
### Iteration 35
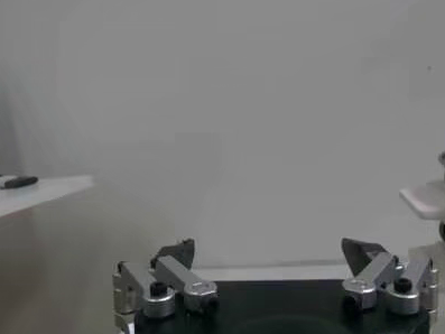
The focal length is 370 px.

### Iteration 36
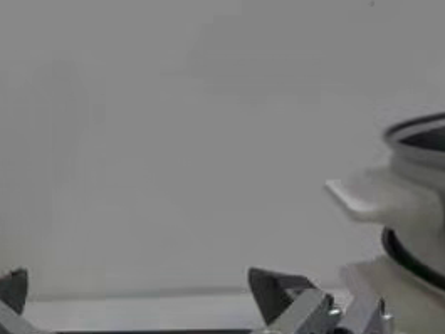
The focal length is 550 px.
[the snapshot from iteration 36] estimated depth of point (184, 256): 68.7 cm

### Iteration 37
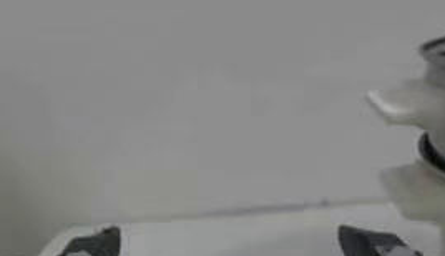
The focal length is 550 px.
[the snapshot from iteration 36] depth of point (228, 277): 69.4 cm

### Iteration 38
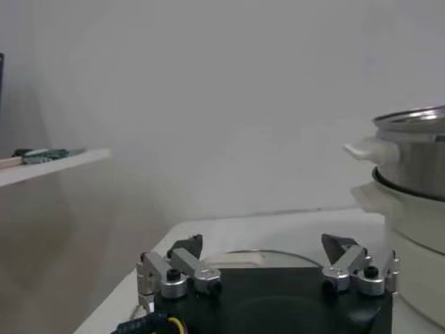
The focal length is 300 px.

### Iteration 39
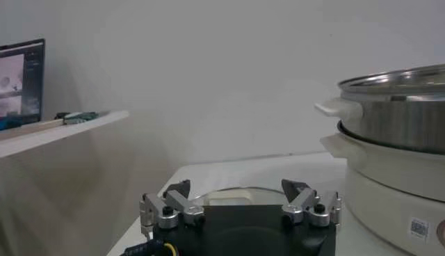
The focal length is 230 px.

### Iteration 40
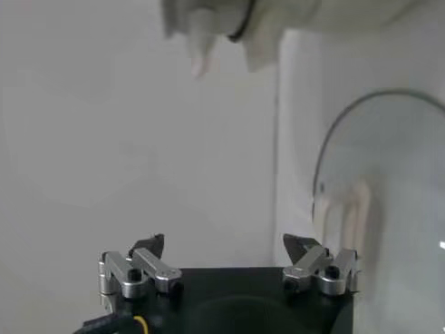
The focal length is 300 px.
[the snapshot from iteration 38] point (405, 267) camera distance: 31.6 cm
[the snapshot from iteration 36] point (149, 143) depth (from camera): 66.1 cm
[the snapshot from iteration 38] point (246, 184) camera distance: 70.9 cm
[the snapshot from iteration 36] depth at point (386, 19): 64.6 cm
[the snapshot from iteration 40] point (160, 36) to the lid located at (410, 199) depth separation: 28.1 cm
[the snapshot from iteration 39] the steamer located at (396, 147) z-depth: 26.1 cm
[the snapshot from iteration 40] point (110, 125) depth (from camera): 57.8 cm
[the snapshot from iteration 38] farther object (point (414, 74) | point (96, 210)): Point (96, 210)
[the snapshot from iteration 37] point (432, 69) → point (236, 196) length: 40.6 cm
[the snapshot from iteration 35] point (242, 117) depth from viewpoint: 65.4 cm
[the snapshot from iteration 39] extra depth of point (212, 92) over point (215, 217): 51.6 cm
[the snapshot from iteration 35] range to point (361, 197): 62.6 cm
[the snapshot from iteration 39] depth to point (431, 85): 22.1 cm
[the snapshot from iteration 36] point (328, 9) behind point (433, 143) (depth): 19.3 cm
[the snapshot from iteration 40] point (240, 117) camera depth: 61.5 cm
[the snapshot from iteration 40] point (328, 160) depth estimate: 42.2 cm
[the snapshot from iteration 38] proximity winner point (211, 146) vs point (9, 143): Point (211, 146)
